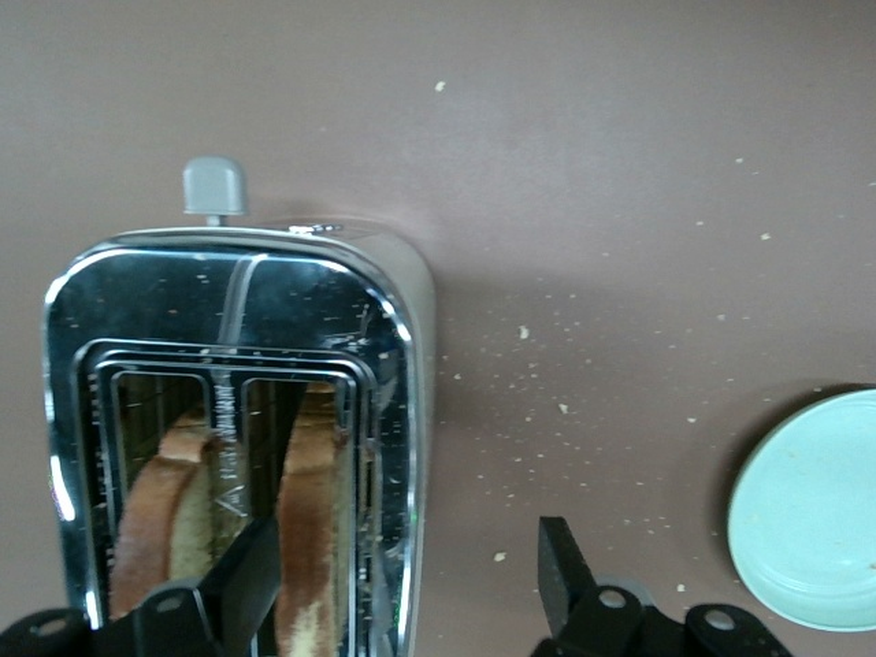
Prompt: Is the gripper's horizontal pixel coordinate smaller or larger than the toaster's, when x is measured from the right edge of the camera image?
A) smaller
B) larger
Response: A

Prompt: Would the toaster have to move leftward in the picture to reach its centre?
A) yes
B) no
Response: B

